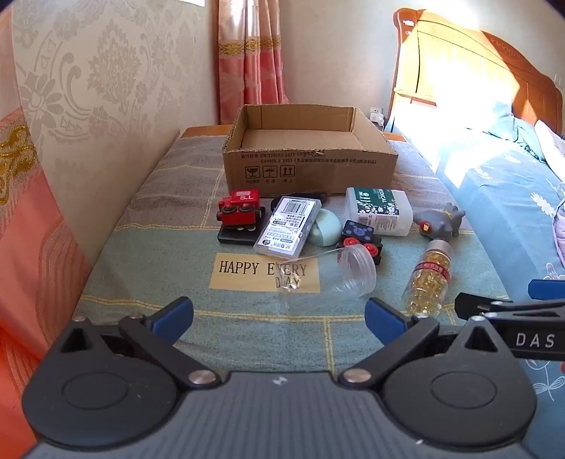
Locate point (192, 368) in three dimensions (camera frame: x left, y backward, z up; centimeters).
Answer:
(2.4, -6.3, -3.6)

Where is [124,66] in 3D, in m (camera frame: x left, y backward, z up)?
(0.250, -0.304, 0.275)

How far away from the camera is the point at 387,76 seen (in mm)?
1295

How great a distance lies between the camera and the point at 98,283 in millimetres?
268

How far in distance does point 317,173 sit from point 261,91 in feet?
2.595

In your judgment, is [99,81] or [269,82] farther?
[269,82]

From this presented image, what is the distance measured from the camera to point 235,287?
27.7 centimetres

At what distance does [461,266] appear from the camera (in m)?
0.294

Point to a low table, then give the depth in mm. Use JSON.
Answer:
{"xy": [169, 247], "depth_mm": 316}

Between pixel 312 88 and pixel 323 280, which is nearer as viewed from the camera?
pixel 323 280

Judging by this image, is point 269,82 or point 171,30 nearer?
point 171,30

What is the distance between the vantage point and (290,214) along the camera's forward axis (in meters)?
0.322

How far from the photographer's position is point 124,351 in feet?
0.255

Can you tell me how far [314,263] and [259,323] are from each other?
97mm

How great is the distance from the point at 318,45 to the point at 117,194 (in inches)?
55.47

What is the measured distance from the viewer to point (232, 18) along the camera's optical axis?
68.5 cm

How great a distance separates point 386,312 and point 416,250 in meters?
0.242

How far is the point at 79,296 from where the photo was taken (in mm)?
255

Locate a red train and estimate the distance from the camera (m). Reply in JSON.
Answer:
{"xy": [238, 209], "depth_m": 0.313}
